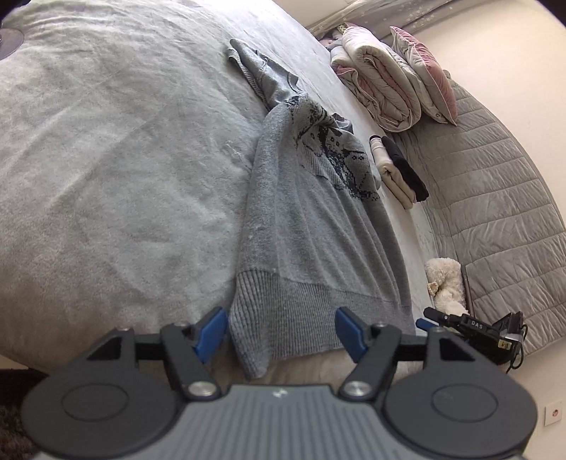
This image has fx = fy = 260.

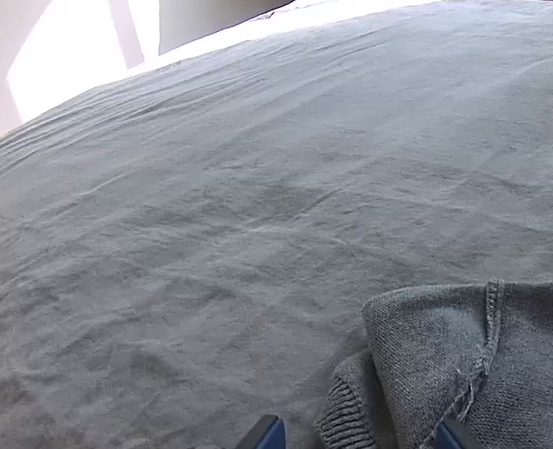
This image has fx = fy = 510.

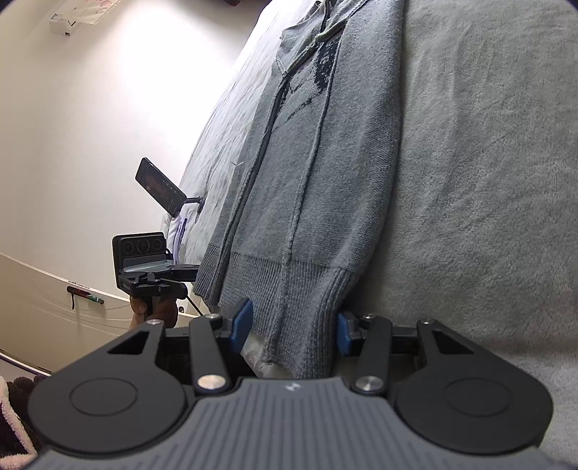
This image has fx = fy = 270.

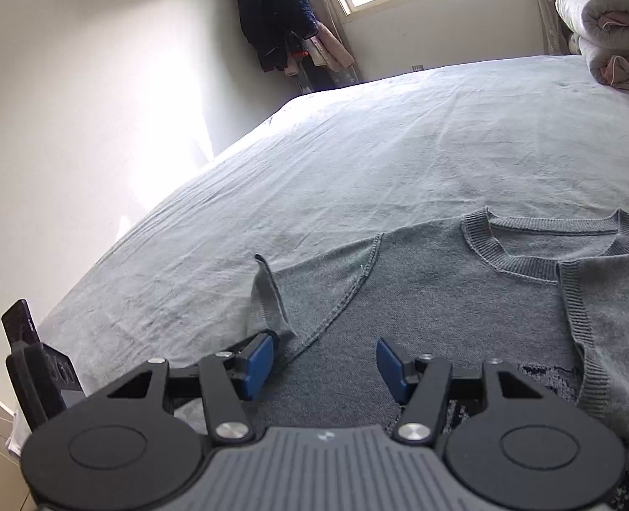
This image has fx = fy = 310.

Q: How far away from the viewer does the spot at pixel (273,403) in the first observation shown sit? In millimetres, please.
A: 53 mm.
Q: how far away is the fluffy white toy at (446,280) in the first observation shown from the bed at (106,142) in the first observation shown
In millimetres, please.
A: 811 mm.
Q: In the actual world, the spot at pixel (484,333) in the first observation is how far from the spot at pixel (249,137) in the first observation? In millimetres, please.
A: 401 mm.
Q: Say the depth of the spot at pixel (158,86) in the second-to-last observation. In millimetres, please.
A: 1618 mm.
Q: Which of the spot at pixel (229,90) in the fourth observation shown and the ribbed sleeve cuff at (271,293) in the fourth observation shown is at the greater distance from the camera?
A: The spot at pixel (229,90) in the fourth observation shown.
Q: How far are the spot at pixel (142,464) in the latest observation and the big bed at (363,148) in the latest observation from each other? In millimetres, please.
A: 613 mm.
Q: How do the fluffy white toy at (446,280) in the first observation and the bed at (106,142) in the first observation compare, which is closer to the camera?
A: The bed.
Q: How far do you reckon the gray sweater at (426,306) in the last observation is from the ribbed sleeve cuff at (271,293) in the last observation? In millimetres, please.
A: 164 mm.
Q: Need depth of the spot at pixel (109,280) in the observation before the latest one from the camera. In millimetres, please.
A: 1409 mm.
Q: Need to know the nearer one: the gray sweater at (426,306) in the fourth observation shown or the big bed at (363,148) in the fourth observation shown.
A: The gray sweater.
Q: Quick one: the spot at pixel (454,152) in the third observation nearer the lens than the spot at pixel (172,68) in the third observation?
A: Yes.
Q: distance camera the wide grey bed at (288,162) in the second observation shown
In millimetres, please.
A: 422 mm.
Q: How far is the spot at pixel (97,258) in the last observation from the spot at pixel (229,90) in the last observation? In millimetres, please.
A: 1419 mm.
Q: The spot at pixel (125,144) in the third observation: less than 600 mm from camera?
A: No.
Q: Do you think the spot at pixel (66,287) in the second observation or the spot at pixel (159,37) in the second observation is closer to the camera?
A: The spot at pixel (66,287) in the second observation.
